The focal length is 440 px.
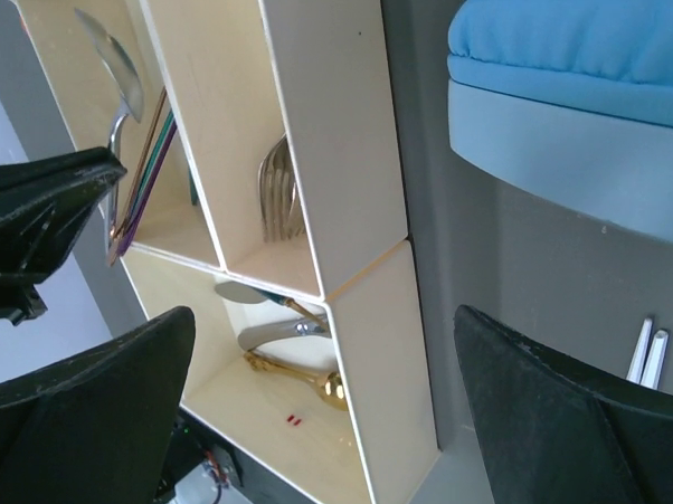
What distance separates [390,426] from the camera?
0.242 m

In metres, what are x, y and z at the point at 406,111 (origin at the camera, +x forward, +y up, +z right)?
(0.205, 0.066, 0.033)

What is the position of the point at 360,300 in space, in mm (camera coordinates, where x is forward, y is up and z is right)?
(204, -22, 11)

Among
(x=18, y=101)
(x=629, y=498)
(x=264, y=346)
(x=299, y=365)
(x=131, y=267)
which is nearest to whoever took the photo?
(x=629, y=498)

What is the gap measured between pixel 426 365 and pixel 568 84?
211 mm

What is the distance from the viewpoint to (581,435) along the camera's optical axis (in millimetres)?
74

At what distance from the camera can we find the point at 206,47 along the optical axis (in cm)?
20.4

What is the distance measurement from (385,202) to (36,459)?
0.552ft

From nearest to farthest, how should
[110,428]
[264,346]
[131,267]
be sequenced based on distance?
[110,428], [131,267], [264,346]

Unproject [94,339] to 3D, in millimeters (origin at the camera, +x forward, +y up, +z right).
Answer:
(826, -167, -462)

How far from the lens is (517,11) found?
88 mm

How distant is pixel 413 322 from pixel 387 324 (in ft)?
0.089

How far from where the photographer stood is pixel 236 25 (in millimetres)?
214

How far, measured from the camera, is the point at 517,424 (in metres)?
0.100

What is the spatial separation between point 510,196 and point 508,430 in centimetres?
11.4

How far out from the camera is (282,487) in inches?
20.18

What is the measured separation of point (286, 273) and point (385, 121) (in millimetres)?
86

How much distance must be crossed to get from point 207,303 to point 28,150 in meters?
0.428

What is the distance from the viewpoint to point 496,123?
0.329ft

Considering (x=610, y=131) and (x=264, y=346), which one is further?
(x=264, y=346)

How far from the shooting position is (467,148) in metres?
0.111

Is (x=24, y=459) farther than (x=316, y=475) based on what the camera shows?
No

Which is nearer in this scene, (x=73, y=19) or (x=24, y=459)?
(x=24, y=459)
